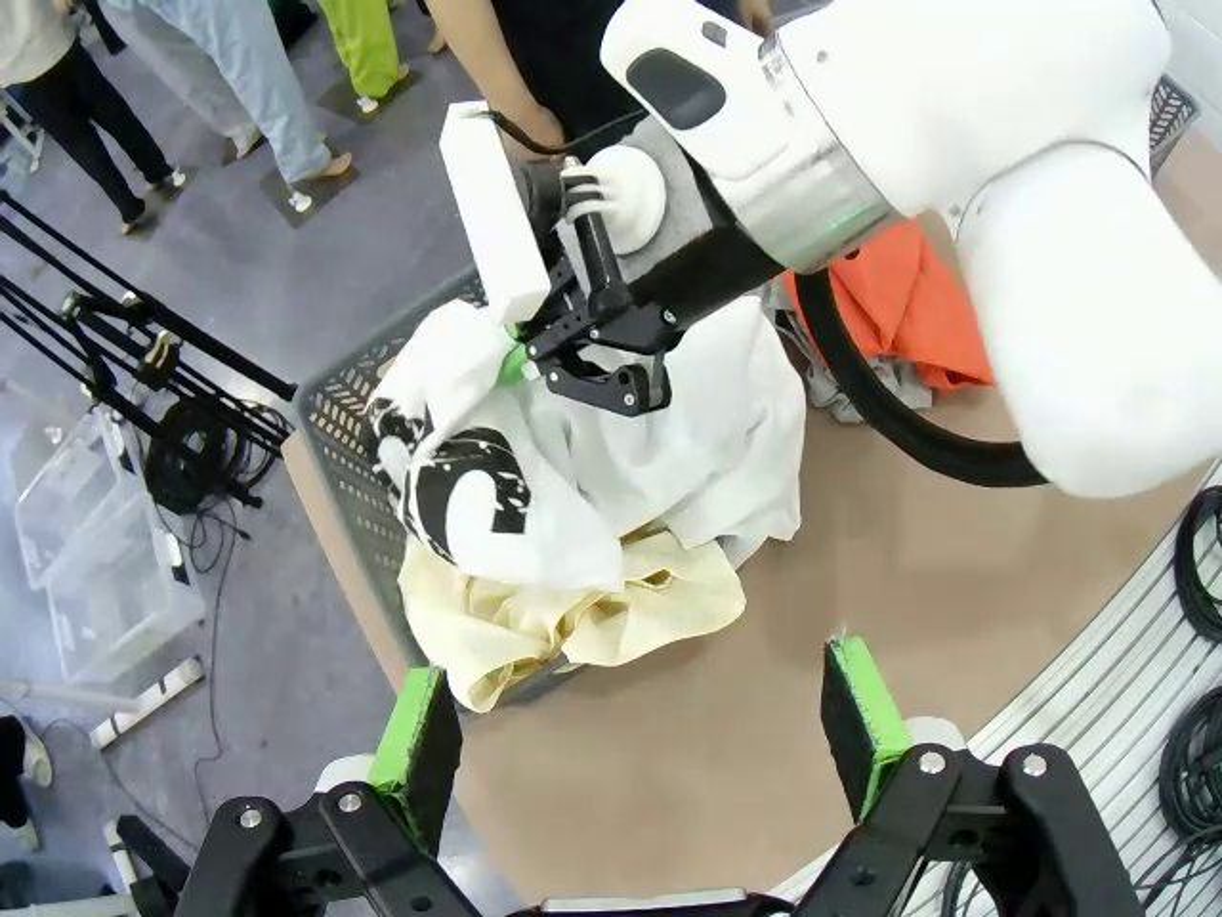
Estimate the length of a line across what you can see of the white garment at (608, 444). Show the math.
True size ≈ 27.8 cm
Edge pixels: (377, 449), (801, 440)
Size in pixels = sqrt((801 - 377)^2 + (449 - 440)^2) = 424 px
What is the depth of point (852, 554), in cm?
53.5
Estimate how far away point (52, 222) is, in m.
2.474
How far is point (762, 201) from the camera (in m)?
0.222
